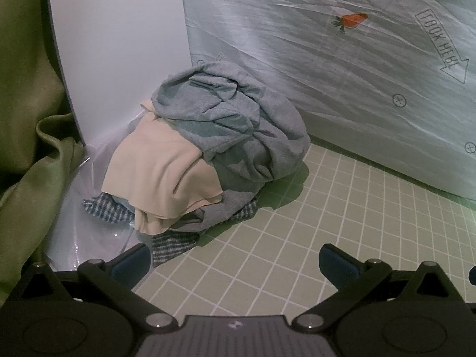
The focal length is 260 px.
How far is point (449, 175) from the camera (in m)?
0.435
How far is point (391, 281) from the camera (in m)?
0.078
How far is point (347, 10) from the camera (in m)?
0.324
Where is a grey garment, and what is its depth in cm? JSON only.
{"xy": [245, 127], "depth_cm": 31.1}
